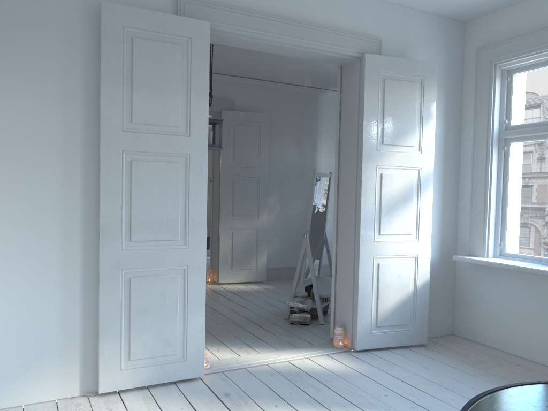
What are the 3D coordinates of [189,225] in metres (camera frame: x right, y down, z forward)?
(-0.54, 0.07, 3.06)

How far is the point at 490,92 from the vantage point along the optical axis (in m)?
3.93

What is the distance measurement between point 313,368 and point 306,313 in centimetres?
114

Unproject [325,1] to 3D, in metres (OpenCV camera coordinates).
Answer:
(0.38, -1.59, 3.54)

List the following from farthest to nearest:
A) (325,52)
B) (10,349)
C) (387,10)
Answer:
(387,10)
(325,52)
(10,349)

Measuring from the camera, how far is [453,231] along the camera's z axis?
4.29 metres

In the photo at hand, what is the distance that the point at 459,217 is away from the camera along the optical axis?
4.28m

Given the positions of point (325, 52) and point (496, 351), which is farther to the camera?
point (496, 351)

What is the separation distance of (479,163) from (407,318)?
4.73ft

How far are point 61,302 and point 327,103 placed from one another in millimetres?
5325

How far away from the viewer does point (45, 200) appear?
2.73 meters

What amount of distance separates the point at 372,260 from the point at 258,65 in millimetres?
3149

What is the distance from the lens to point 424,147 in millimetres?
3875

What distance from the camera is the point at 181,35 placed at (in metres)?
2.98

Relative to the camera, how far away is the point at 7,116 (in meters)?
2.63

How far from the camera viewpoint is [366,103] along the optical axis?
3686 millimetres

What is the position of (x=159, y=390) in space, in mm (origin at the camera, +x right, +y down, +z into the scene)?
(-716, 1107, 2973)

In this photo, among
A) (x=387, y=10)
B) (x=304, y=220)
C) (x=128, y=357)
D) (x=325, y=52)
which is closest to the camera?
(x=128, y=357)

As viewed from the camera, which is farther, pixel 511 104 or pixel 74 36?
pixel 511 104

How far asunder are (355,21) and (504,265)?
7.23 ft

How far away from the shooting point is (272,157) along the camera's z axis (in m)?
6.80

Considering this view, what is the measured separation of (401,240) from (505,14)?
2.03 meters

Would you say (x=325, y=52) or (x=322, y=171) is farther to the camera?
(x=322, y=171)
